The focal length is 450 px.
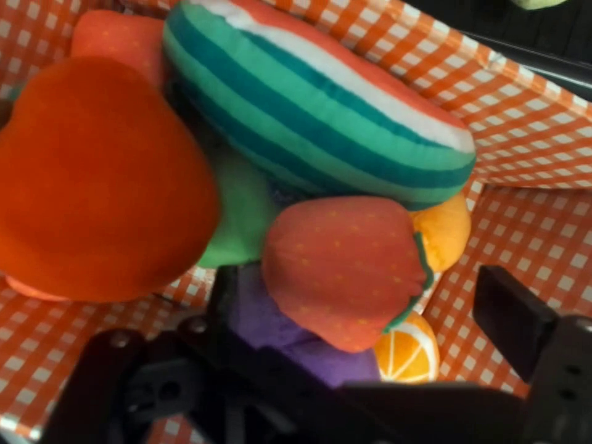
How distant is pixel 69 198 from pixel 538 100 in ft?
0.49

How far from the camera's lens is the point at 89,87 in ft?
0.41

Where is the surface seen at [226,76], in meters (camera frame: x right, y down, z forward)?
(-0.022, -0.046, 0.142)

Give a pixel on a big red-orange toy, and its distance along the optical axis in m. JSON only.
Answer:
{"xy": [87, 191], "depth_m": 0.115}

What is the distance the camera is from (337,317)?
14.0 centimetres

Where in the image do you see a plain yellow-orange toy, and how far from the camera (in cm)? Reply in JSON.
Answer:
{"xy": [444, 231], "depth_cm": 21.3}

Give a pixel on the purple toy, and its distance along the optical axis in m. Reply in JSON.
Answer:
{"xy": [276, 327], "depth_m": 0.142}

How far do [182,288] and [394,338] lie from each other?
11.5cm

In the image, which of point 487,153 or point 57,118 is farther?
point 487,153

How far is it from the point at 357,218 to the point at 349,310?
2.9 centimetres

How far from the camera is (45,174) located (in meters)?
0.11

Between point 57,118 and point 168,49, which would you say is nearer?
point 57,118

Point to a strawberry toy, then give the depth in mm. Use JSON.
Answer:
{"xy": [343, 268], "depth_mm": 138}

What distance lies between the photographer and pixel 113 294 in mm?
132

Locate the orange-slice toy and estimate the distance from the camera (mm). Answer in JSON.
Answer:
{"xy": [407, 349], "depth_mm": 218}

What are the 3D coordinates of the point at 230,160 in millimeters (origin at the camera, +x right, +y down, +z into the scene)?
(-25, -23, 170)

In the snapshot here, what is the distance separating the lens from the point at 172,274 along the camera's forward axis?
0.471ft

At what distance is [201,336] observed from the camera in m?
0.12

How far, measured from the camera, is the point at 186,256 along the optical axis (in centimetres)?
14.4

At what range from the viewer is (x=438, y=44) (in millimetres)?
148

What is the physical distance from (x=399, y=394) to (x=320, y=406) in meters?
0.02

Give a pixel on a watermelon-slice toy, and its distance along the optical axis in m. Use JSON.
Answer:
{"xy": [321, 110], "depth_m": 0.144}

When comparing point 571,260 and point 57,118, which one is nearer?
point 57,118
